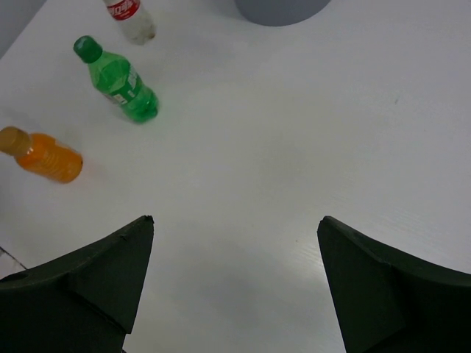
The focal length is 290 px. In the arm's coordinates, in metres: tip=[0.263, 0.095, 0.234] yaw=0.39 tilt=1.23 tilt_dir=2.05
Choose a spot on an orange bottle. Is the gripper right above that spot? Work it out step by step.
Orange bottle: at (38, 154)
Spot straight below the gripper: (284, 262)
Gap right in the picture ≈ -0.352 m
Gap up in the picture ≈ 0.161 m
Picture right, in the arm's axes = (cos(yaw), sin(yaw)) = (cos(0.39), sin(0.39)) = (0.925, 0.380)
Picture up, in the arm's axes = (-sin(yaw), cos(yaw)) = (-0.380, 0.925)
Move = gap right × picture right + gap up × picture up = -0.352 × (0.925, 0.380) + 0.161 × (-0.380, 0.925) = (-0.387, 0.015) m
New position = tip + move = (0.263, 0.095) + (-0.387, 0.015) = (-0.124, 0.110) m
Distance to move = √((-0.387)² + 0.015²) = 0.387 m
Lined up (within 0.02 m)? 0.387 ≥ 0.02, so no
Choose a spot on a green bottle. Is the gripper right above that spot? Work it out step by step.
Green bottle: at (113, 75)
Spot straight below the gripper: (284, 262)
Gap right in the picture ≈ -0.212 m
Gap up in the picture ≈ 0.252 m
Picture right, in the arm's axes = (cos(yaw), sin(yaw)) = (cos(0.39), sin(0.39)) = (0.925, 0.380)
Picture up, in the arm's axes = (-sin(yaw), cos(yaw)) = (-0.380, 0.925)
Move = gap right × picture right + gap up × picture up = -0.212 × (0.925, 0.380) + 0.252 × (-0.380, 0.925) = (-0.292, 0.153) m
New position = tip + move = (0.263, 0.095) + (-0.292, 0.153) = (-0.029, 0.248) m
Distance to move = √((-0.292)² + 0.153²) = 0.330 m
Lined up (within 0.02 m)? 0.330 ≥ 0.02, so no
